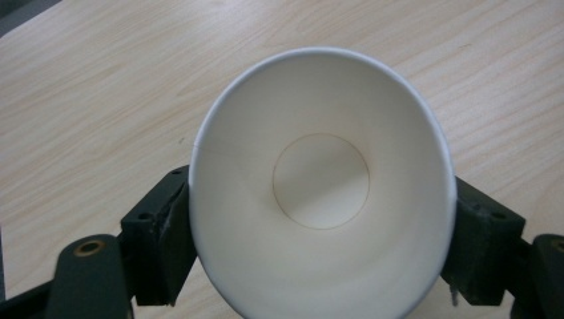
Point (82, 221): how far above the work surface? ~0.0 cm
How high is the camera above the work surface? ~17.1 cm
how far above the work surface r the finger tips ~6.2 cm
